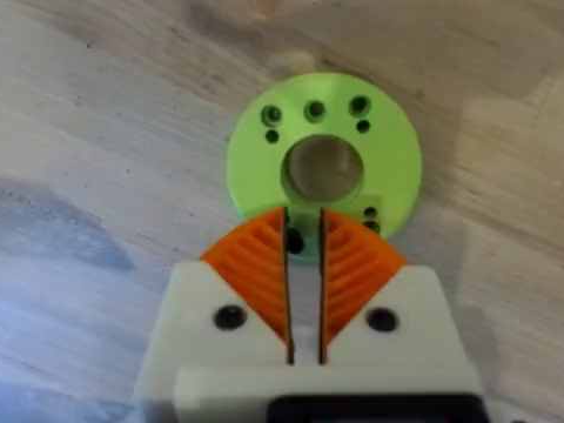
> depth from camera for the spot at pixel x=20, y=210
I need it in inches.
9.4 inches
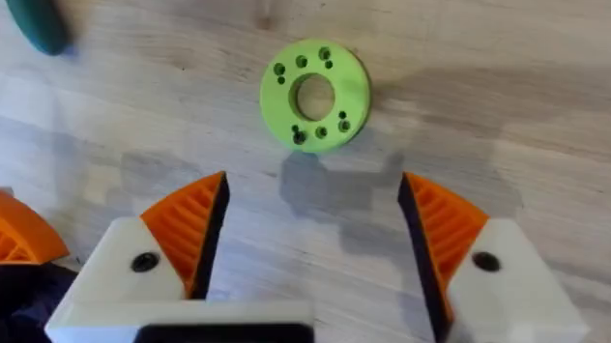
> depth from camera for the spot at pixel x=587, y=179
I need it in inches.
10.2 inches
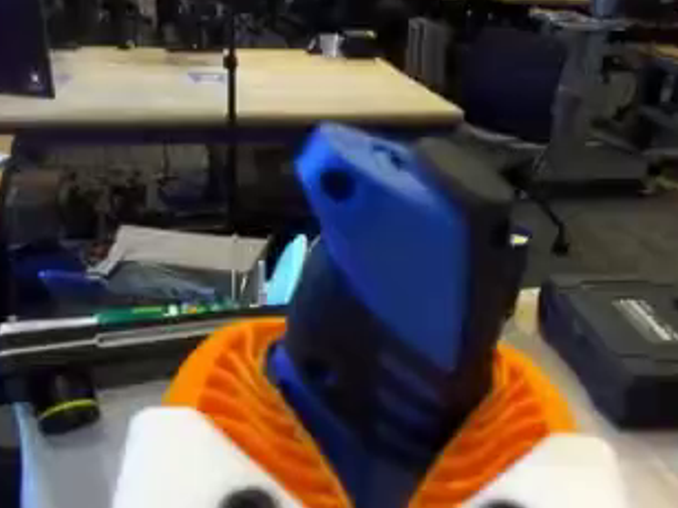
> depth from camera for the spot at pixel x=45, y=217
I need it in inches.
116.6 inches
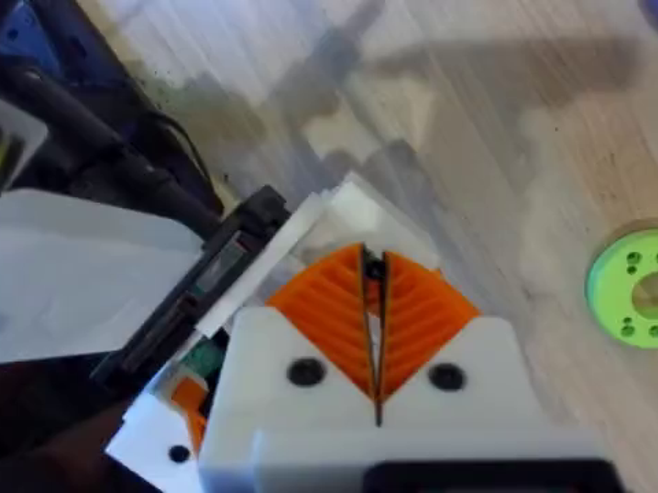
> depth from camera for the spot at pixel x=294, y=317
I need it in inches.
6.3 inches
